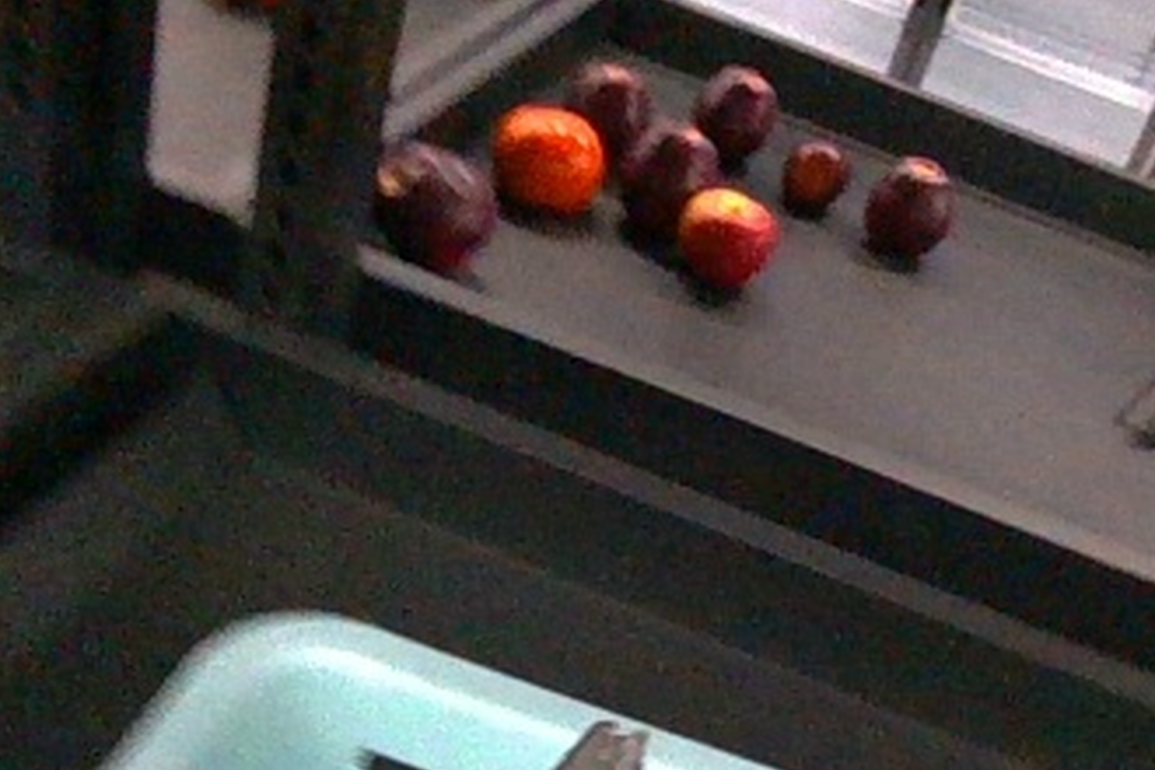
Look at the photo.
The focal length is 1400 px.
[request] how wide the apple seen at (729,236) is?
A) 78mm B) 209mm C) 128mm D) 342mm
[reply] A
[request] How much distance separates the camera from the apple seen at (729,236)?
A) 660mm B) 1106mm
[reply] B
